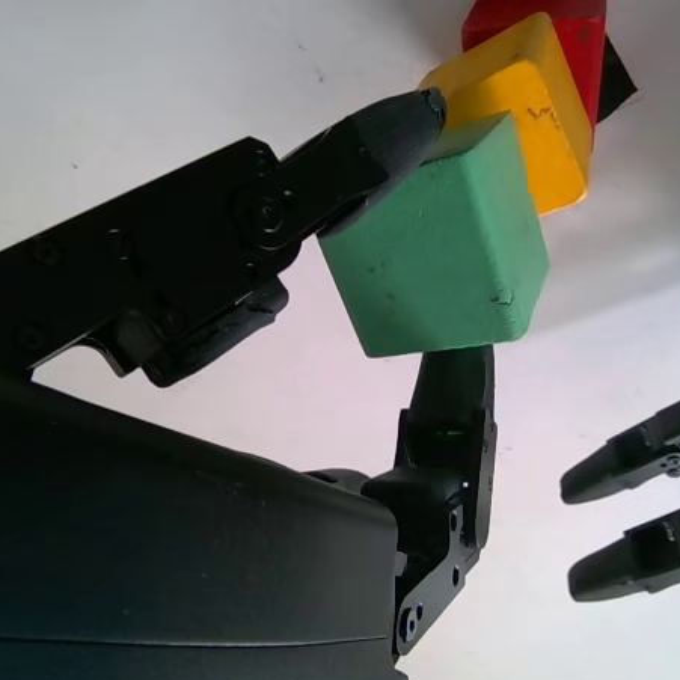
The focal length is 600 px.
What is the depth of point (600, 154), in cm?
26.8
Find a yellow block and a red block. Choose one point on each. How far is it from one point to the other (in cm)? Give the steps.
Yellow block: at (517, 74), depth ≈ 16.1 cm
Red block: at (573, 36), depth ≈ 19.1 cm
Offset across the image ≈ 3.8 cm
Depth offset = 19.1 - 16.1 = 3.0 cm
Straight-line distance = √(offset across the image² + depth offset²) = √(3.8² + 3.0²) = 4.8 cm
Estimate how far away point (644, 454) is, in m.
0.26
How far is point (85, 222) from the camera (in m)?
0.08
